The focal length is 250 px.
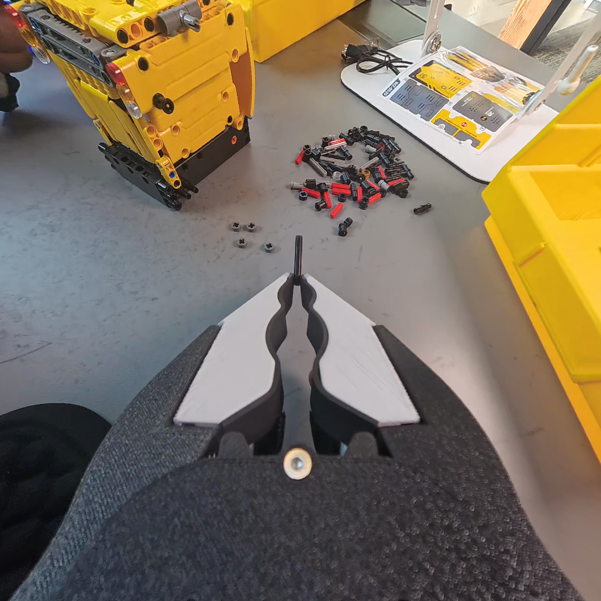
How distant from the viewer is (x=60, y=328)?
162 mm

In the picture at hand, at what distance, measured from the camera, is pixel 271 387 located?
0.072 metres

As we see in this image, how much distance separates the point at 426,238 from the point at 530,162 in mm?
76

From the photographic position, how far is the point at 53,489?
114 millimetres

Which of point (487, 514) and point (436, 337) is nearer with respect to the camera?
point (487, 514)

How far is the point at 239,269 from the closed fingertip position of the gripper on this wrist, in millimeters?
58

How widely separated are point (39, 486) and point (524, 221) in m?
0.298

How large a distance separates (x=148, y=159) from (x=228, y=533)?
8.59 inches

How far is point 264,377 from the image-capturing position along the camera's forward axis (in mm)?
75

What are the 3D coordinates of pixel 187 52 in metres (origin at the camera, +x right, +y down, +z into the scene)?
(-0.063, -0.138, 0.140)

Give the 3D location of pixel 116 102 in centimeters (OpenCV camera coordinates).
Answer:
(-10.8, -11.6, 14.8)

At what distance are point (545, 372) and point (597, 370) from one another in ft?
0.143

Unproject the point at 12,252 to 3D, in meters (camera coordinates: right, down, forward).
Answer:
(-0.208, -0.034, 0.182)

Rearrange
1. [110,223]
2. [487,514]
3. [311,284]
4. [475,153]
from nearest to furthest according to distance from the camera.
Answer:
[487,514], [311,284], [110,223], [475,153]

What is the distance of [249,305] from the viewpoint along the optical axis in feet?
0.349

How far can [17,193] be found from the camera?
0.666 feet

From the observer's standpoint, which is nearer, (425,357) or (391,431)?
(391,431)

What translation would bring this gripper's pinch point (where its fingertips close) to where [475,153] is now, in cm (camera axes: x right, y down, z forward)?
(17.3, -13.1, 9.7)

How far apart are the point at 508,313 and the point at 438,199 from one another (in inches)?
4.45

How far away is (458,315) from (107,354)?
237 mm

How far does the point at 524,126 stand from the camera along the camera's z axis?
0.269m

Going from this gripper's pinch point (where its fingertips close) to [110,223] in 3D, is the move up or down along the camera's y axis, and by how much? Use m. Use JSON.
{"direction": "up", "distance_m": 0.046}

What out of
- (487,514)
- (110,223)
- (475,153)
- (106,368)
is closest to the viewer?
(487,514)

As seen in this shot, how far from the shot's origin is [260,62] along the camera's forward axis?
0.299 m

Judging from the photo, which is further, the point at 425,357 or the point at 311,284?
the point at 425,357

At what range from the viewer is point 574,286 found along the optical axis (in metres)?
0.136

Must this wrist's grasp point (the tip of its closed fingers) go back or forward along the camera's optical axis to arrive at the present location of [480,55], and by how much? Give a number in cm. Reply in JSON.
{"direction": "forward", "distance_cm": 18.5}
